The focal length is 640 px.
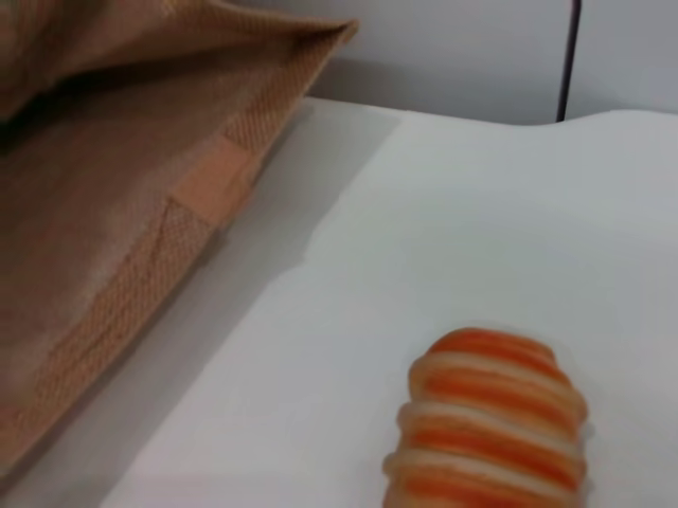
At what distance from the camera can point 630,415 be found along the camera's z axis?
0.757 ft

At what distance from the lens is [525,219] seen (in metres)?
0.289

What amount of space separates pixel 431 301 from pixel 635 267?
84mm

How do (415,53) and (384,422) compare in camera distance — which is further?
(415,53)

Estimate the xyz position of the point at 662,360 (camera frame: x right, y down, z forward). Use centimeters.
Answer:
(11.8, 3.9, 24.2)

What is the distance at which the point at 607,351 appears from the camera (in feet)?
0.805

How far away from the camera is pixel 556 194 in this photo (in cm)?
29.6

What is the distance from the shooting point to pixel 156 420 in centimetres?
25.9

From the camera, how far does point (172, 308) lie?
28.9 centimetres

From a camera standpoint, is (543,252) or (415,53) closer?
(543,252)

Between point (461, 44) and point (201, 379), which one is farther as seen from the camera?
point (461, 44)

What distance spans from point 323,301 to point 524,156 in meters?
0.123

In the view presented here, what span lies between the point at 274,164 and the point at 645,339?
0.191 m

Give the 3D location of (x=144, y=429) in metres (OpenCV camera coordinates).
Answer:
(-0.080, 0.069, 0.257)

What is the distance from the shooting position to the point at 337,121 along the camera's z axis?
345mm

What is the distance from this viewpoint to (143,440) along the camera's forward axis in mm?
255

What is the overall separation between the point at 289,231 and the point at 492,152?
107mm

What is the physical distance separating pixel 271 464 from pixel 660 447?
138 millimetres

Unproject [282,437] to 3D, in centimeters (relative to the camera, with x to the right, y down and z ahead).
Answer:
(-2.4, 7.0, 24.6)

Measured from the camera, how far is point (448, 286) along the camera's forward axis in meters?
0.273

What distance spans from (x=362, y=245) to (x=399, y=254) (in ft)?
0.060
